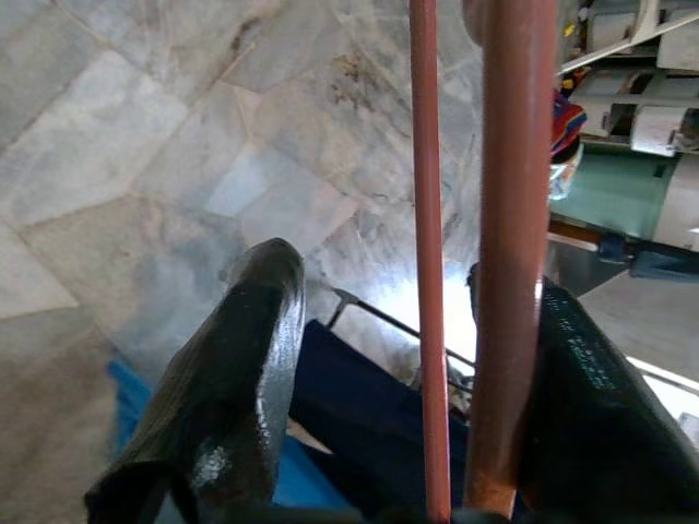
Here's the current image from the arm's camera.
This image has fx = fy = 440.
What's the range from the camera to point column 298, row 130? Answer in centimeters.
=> 94.7
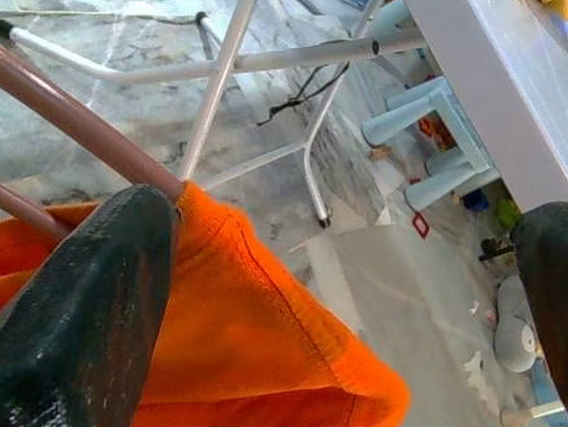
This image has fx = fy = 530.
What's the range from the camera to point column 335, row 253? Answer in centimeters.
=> 131.4
